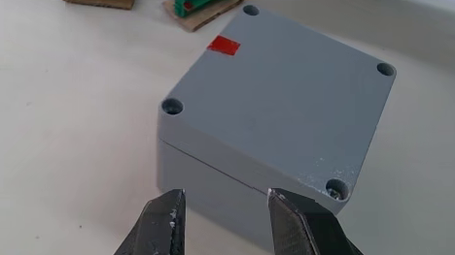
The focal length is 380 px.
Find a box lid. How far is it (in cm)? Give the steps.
Pixel: (286, 99)
Edges: (190, 68), (368, 146)
Size in the image = √((368 - 190)² + (146 - 68)²) = 194 px
True size ≈ 7.0 cm
Depth = focal length × true size / size in the image = 380 × 7.0 / 194 = 13.7 cm
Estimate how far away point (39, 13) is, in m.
0.23
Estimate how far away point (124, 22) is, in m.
0.23
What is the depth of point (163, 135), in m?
0.14
